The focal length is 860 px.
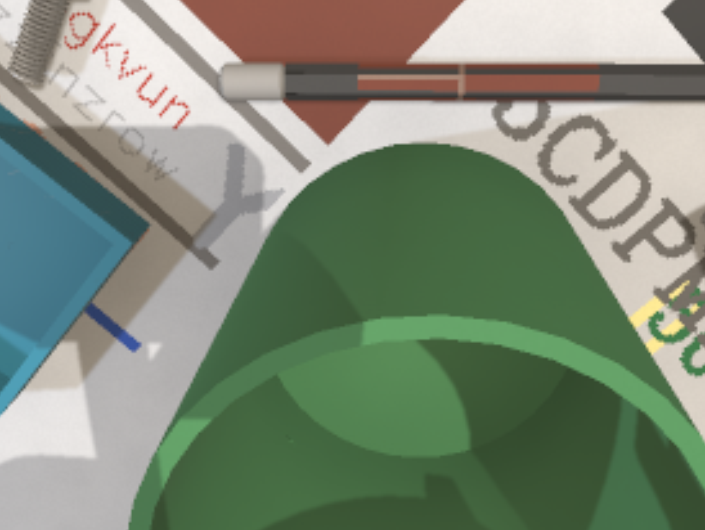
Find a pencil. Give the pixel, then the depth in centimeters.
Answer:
(544, 83), 19.4 centimeters

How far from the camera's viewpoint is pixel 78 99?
0.208 meters

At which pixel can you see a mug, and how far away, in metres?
(430, 497), 0.209 metres

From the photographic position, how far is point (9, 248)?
0.217 metres

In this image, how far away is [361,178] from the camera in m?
0.181

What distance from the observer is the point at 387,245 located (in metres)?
0.131

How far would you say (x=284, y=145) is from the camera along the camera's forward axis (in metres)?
0.208

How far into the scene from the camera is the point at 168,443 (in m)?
0.110

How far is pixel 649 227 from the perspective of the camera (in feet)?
0.687
